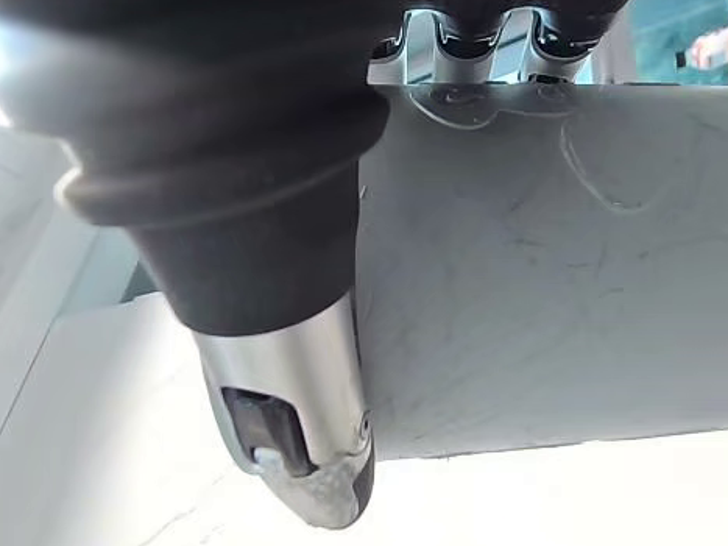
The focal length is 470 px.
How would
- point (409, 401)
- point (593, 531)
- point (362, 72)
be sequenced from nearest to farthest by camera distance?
point (362, 72) < point (409, 401) < point (593, 531)

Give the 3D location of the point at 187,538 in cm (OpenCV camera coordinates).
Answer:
(-44.8, 67.7, 117.1)

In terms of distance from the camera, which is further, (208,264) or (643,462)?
(643,462)

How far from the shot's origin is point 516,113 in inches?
4.09

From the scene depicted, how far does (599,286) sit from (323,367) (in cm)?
5.7

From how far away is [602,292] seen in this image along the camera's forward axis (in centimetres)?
9.3

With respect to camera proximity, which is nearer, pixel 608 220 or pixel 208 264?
pixel 208 264

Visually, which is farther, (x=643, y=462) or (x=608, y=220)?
(x=643, y=462)

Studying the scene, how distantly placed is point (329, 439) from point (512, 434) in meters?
0.049

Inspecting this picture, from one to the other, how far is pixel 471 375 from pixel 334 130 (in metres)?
0.054

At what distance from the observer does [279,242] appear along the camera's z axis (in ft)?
0.207

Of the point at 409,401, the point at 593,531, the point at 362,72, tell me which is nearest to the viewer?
the point at 362,72

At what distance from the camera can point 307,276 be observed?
0.221 feet

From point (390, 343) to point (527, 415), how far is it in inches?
1.41

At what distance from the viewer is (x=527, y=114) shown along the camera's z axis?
104 mm

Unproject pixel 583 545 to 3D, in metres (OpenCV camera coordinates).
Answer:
(0.351, 0.435, 0.737)

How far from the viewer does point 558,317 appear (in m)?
0.092

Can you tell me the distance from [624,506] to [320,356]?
0.863 meters

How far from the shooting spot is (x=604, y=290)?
0.093 m

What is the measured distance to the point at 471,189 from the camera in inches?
3.77

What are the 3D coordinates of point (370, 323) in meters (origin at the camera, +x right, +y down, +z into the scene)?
(0.001, 0.010, 0.087)

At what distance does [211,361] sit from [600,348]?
0.074 meters

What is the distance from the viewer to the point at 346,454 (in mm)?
80
